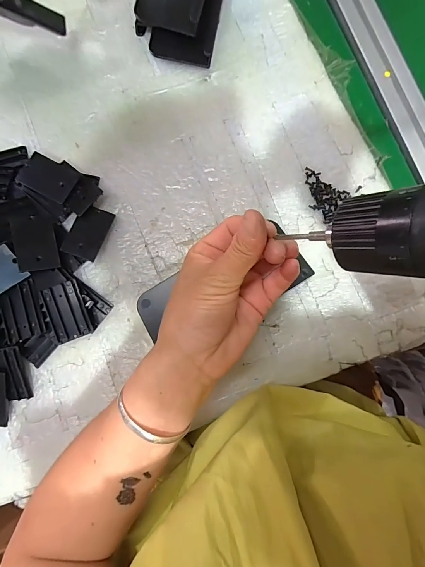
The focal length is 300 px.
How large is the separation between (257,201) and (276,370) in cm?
17.4

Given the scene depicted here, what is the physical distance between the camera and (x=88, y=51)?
0.346m

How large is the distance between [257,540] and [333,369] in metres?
0.182

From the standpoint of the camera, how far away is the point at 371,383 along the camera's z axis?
1.518ft

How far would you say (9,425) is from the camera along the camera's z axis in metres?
0.298

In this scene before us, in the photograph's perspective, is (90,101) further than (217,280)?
Yes

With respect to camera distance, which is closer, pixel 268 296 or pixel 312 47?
pixel 268 296

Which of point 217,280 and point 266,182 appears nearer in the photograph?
point 217,280

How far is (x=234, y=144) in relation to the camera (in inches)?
12.90

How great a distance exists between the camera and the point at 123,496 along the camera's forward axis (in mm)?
210

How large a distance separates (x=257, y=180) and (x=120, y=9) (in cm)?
26.2

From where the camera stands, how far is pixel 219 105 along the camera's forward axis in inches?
13.11

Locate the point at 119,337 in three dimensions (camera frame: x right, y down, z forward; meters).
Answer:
(-0.095, 0.055, 0.309)

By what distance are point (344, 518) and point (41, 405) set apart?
0.280 m

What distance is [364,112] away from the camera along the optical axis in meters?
0.337

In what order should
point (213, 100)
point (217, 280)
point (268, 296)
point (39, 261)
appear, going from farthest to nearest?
point (213, 100) → point (39, 261) → point (268, 296) → point (217, 280)

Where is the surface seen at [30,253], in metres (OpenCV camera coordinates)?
(-0.175, -0.029, 0.291)

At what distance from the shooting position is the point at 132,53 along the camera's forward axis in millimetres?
345

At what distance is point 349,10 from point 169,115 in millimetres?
242

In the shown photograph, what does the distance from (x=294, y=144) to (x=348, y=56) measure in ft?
0.424

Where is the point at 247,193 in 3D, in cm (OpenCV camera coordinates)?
(3.7, -9.6, 32.2)

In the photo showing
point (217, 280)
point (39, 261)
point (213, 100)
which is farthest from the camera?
point (213, 100)

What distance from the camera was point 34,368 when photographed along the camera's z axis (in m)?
0.303
